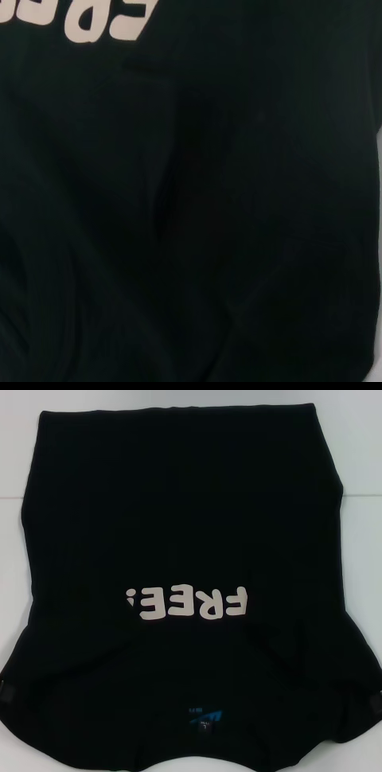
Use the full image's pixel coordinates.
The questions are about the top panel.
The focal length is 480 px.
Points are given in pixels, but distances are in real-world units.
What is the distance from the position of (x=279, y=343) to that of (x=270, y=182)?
0.071m

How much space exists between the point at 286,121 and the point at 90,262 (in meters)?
0.123

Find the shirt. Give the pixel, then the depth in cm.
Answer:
[208,199], 23.2 cm

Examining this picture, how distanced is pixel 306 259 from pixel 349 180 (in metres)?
0.038

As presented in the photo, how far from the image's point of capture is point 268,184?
0.715 ft

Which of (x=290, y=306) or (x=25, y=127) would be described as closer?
(x=290, y=306)

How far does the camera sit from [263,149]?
0.723 feet

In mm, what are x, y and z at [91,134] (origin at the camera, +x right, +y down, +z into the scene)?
(-55, -31, 267)

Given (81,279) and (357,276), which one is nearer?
(357,276)

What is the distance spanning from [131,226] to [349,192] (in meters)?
0.107

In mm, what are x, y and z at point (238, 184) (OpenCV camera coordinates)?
(22, -3, 225)

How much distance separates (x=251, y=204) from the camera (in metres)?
0.221

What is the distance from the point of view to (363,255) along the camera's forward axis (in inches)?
7.86

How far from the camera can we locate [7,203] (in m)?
0.290

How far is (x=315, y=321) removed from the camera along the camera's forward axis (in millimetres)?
206

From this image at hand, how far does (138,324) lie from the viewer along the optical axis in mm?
237

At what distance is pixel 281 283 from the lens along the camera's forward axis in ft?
0.699
